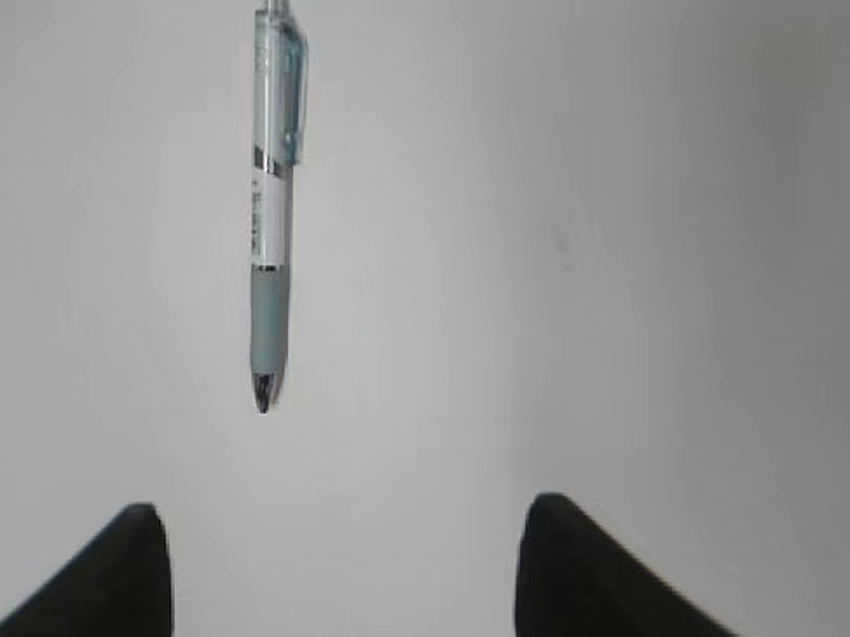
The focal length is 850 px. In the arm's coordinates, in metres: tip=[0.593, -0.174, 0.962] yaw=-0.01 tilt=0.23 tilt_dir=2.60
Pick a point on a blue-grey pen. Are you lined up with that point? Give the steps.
Blue-grey pen: pixel (278, 39)
Spot straight below the gripper: (443, 299)
Offset right in the picture ≈ -0.054 m
Offset up in the picture ≈ 0.082 m
Picture right, in the arm's axes = (cos(yaw), sin(yaw)) = (cos(-0.01), sin(-0.01)) = (1.000, -0.010)
Picture up, in the arm's axes = (-sin(yaw), cos(yaw)) = (0.010, 1.000)
Move = offset right × picture right + offset up × picture up = -0.054 × (1.000, -0.010) + 0.082 × (0.010, 1.000) = (-0.053, 0.083) m
Goal = tip + move = (0.593, -0.174) + (-0.053, 0.083) = (0.540, -0.091) m
Distance to move = √((-0.053)² + 0.083²) = 0.098 m
Lined up (within 0.02 m)? 0.098 ≥ 0.02, so no
